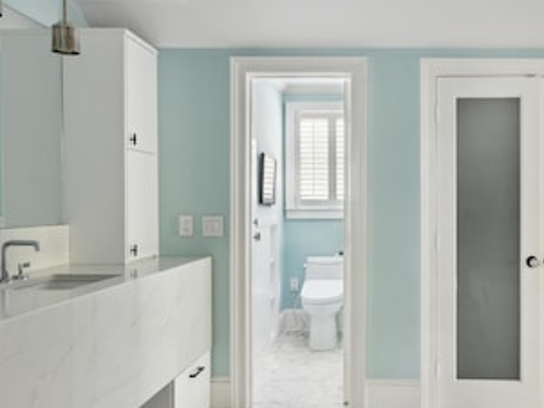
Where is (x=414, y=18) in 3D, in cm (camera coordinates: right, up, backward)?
(79, 101, -264)

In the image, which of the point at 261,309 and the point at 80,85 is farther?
the point at 261,309

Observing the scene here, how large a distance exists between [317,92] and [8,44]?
9.49ft

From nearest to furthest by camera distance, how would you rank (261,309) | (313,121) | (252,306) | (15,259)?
(15,259), (252,306), (261,309), (313,121)

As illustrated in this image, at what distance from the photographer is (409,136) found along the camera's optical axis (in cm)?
279

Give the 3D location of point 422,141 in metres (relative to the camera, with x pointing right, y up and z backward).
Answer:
(0.87, 0.36, -2.77)

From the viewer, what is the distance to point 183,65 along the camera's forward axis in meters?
3.09

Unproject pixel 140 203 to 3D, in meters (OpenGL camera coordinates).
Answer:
(-0.65, 0.00, -2.89)

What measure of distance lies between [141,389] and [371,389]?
1.29 metres

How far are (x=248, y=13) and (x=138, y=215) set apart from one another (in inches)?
48.2

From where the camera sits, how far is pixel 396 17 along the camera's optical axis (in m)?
2.65

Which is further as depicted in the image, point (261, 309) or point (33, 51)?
point (261, 309)

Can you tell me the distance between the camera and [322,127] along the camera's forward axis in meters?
4.88

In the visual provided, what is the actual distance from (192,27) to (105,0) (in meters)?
0.43

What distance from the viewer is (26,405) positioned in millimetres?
1579

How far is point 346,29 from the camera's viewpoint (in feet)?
9.12

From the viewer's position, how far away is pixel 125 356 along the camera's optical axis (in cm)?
212

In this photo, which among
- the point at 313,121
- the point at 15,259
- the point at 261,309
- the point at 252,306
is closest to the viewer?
the point at 15,259

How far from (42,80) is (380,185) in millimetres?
1719

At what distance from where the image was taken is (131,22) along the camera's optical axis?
3005mm

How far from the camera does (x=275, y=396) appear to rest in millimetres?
3267

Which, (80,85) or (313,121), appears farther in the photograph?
(313,121)

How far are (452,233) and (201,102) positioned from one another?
64.8 inches
